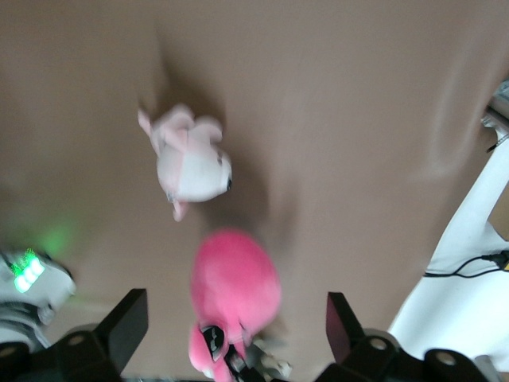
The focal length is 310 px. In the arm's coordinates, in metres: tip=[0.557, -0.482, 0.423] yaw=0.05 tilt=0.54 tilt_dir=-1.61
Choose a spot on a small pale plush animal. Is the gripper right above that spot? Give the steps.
Small pale plush animal: pixel (193, 167)
Where the gripper would land: (261, 84)
Offset right in the picture ≈ -0.100 m
Offset up in the picture ≈ -0.089 m
Picture right, in the arm's axes = (cos(yaw), sin(yaw)) = (cos(0.05), sin(0.05)) = (0.999, 0.050)
Picture up, in the arm's axes = (-sin(yaw), cos(yaw)) = (-0.050, 0.999)
Move = offset right · picture right + offset up · picture up = -0.100 · (0.999, 0.050) + (-0.089) · (-0.050, 0.999) = (-0.095, -0.094) m
Goal = tip + move = (0.557, -0.482) + (-0.095, -0.094) = (0.462, -0.576) m
Distance to move = √((-0.095)² + (-0.094)²) = 0.134 m
Lined up (within 0.02 m)? 0.134 ≥ 0.02, so no
